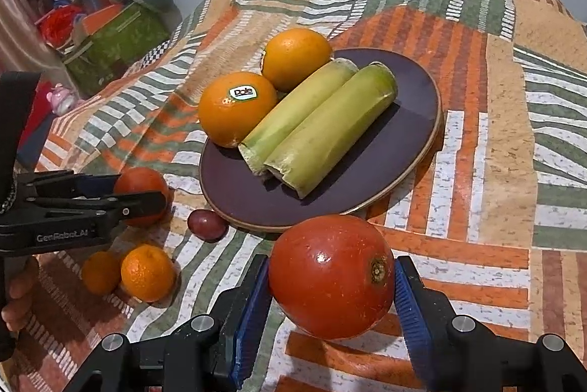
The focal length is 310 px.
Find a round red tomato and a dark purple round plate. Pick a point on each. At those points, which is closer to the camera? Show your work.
Round red tomato: at (332, 267), depth ~ 9.7 cm
Dark purple round plate: at (396, 142), depth ~ 19.4 cm
Compare the depths: 9.7 < 19.4
Answer: round red tomato
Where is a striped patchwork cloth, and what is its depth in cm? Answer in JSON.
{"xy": [533, 215], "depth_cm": 15.2}
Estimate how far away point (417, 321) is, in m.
0.081
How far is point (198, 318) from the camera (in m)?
0.075
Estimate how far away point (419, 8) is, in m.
0.315
